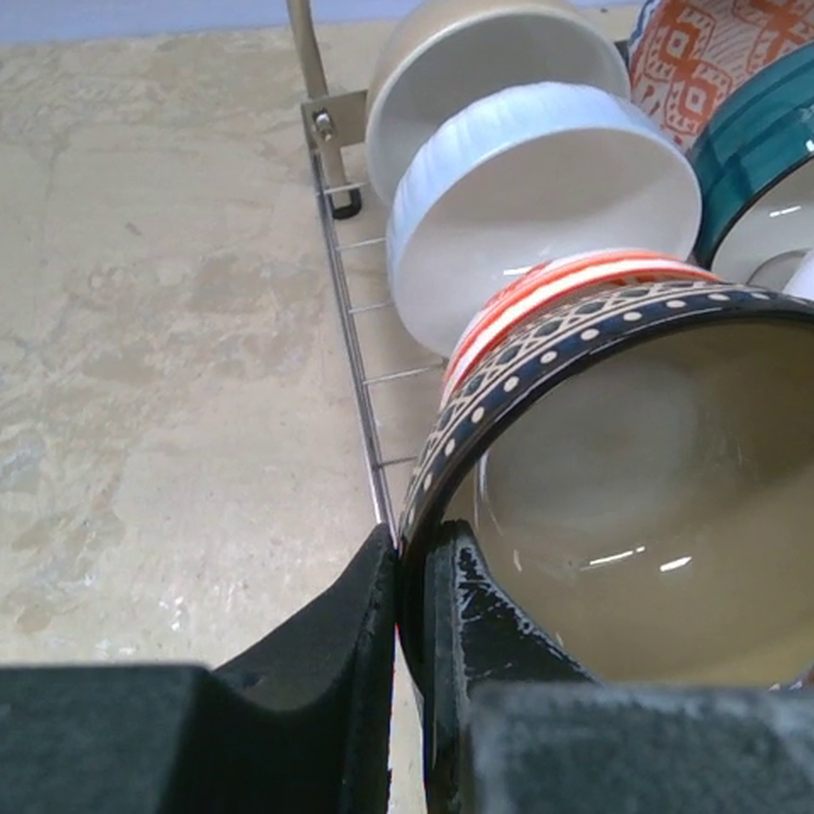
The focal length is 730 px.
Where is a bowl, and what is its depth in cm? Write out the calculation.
Location: (546, 178)
Edges: (387, 261), (669, 141)
Size in the image = sqrt((669 - 387)^2 + (261 - 141)^2) = 306 px
Actual size: about 10.2 cm
Distance = focal length * actual size / size in the image = 730 * 10.2 / 306 = 24.3 cm
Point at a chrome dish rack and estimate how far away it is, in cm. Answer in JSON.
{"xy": [397, 380], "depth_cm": 35.5}
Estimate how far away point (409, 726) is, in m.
0.040
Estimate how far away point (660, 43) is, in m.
0.352
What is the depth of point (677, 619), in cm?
17.2
